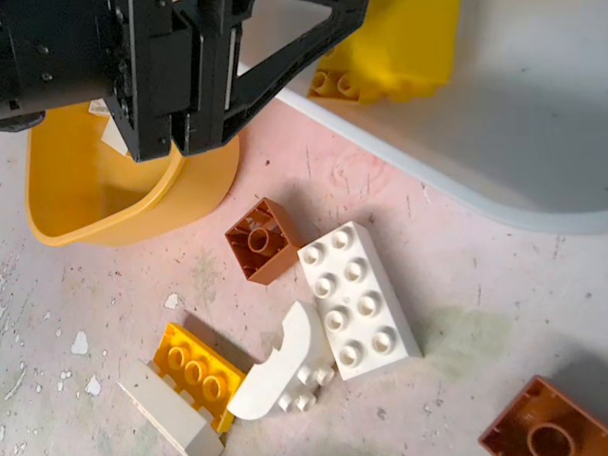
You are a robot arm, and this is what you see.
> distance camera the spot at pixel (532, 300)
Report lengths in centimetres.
About 24.2 centimetres
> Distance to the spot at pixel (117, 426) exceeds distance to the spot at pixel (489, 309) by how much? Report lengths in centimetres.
About 8.5 centimetres
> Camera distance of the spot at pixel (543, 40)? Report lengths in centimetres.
About 26.0 centimetres
